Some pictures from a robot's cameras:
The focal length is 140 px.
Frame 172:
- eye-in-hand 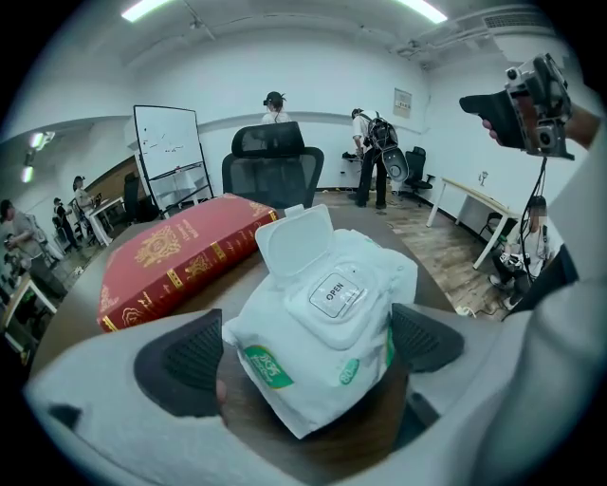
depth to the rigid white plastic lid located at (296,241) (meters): 0.131
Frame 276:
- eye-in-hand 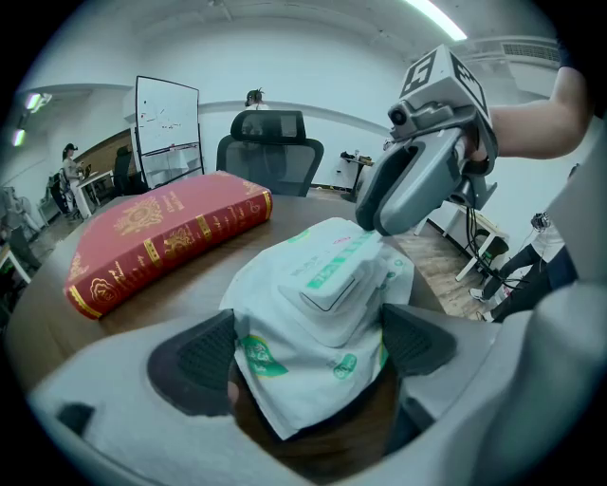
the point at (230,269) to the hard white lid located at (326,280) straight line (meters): 0.110
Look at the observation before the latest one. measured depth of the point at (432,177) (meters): 2.331
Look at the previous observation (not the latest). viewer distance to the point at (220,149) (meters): 2.090
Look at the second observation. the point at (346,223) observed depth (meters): 0.180
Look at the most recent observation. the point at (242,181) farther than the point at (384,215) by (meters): 0.133
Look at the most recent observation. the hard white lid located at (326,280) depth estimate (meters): 0.093
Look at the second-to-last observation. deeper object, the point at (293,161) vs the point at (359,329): point at (293,161)
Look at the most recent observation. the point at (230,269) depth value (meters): 0.145
